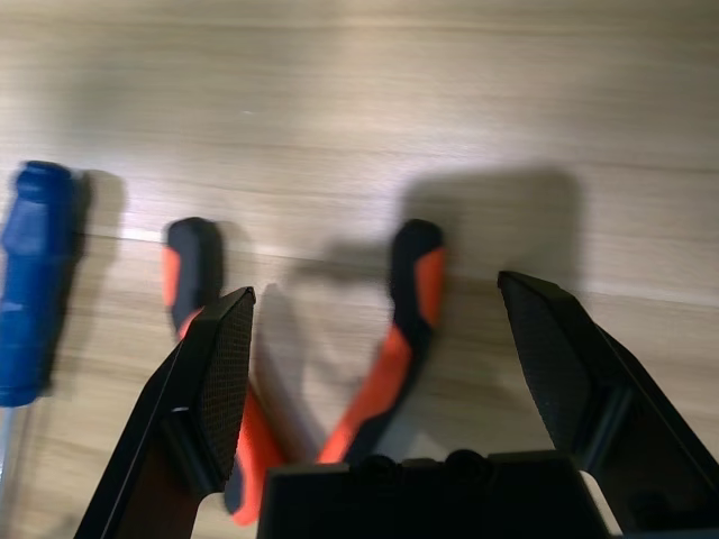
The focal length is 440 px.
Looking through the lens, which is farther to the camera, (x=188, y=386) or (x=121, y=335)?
(x=121, y=335)

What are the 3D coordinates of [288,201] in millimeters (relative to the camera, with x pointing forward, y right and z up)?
(135, -20, 20)

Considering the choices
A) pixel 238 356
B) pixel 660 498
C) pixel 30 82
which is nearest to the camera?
pixel 660 498

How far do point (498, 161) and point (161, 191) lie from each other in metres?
0.105

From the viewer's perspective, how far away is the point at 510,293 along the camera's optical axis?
0.120m

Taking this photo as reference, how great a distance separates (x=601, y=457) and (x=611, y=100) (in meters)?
0.091

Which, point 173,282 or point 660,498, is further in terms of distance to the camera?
point 173,282

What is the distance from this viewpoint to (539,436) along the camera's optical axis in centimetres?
12.8

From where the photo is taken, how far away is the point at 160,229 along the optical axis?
0.475 ft

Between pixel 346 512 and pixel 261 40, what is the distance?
0.127 meters

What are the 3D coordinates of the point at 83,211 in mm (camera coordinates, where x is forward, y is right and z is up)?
(151, -93, 19)

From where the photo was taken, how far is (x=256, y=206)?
137 mm

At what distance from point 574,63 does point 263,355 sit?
124 millimetres

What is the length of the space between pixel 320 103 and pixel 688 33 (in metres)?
0.098

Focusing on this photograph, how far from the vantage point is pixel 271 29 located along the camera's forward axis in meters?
0.132

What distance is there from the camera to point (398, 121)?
0.128 m

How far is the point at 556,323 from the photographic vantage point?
0.094m

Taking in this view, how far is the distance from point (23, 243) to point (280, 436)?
0.103m

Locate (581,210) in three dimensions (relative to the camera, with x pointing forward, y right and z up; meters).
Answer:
(0.122, 0.063, 0.016)

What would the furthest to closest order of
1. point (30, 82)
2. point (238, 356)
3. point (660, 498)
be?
point (30, 82) → point (238, 356) → point (660, 498)

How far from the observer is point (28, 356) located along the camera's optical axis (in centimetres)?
14.9

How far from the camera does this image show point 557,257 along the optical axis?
12.4cm
